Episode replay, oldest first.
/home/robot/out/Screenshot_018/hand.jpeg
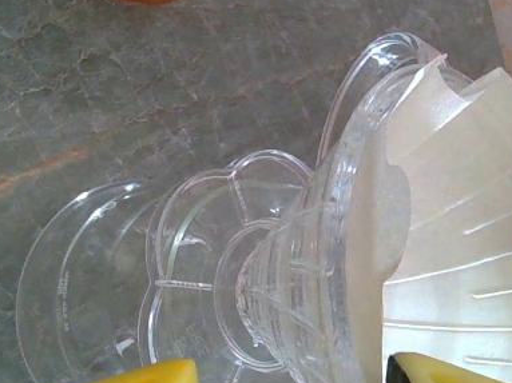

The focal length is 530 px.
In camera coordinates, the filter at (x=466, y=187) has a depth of 6.0 in.
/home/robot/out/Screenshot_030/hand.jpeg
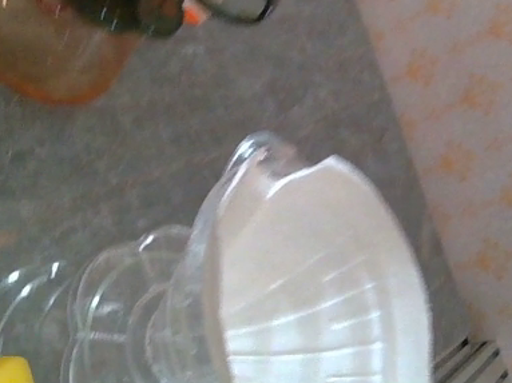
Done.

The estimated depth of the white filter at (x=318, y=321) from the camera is 8.1 in.
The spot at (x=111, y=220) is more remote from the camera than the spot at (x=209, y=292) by 8.0 in.
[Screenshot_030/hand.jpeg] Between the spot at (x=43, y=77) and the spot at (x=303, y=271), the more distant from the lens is the spot at (x=43, y=77).
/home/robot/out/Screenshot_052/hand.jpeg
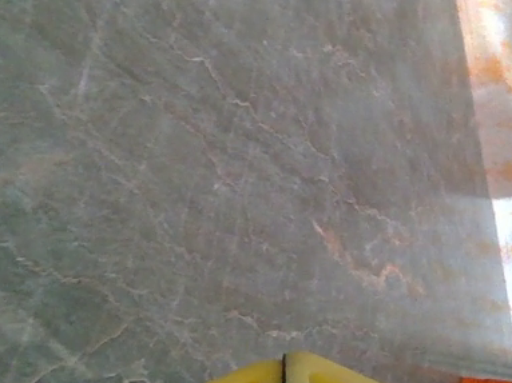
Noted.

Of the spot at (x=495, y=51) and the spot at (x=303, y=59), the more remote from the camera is the spot at (x=495, y=51).
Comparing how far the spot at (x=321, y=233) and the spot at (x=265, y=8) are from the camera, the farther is the spot at (x=321, y=233).
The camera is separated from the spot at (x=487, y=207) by 23.4 in.
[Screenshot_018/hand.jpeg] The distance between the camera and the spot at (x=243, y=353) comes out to 11.1 in.
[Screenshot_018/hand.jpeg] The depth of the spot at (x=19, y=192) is 8.9 in.
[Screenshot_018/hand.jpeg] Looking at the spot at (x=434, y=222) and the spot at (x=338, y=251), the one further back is the spot at (x=434, y=222).
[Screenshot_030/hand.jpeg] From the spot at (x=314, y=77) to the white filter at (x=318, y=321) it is 16.2 in.
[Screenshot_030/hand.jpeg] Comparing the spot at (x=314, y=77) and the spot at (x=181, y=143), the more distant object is the spot at (x=314, y=77).
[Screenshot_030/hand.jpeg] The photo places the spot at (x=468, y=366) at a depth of 24.1 in.
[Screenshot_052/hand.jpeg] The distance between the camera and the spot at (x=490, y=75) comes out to 19.9 in.
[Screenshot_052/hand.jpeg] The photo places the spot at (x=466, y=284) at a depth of 20.1 in.
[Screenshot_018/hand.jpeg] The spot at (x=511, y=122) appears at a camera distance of 5.5 in.
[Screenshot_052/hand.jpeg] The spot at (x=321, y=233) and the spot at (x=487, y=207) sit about 16.7 in from each other.
